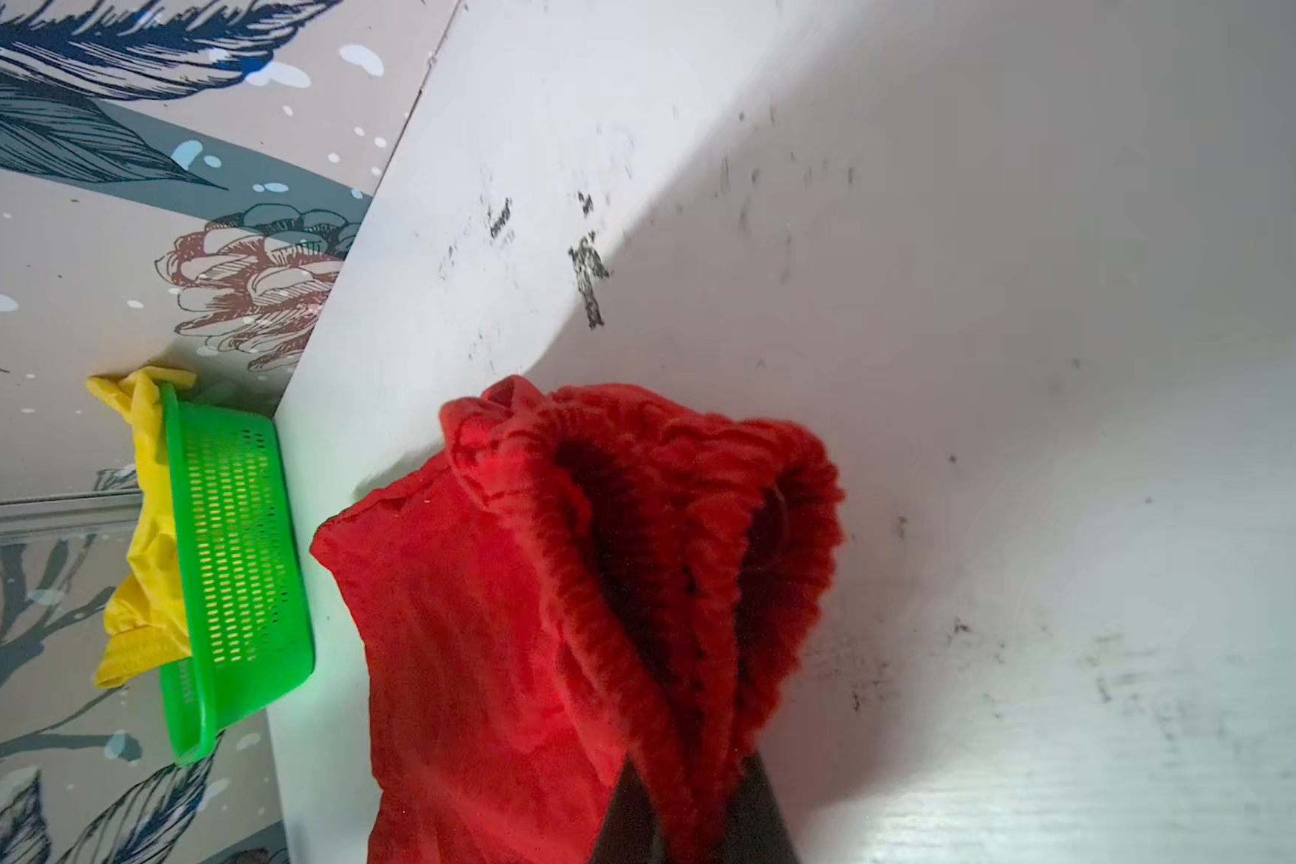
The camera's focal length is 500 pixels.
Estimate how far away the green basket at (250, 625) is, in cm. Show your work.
Physical span ≈ 31.4 cm
Edge pixels: (236, 721), (237, 411)
Span in pixels = √((237 - 236)² + (721 - 411)²) = 310 px
Distance from the camera = focal length · physical span / span in pixels = 500 · 31.4 / 310 = 50.6 cm
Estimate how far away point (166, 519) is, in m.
0.527
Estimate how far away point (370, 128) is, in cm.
42.0
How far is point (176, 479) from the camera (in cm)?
50.7
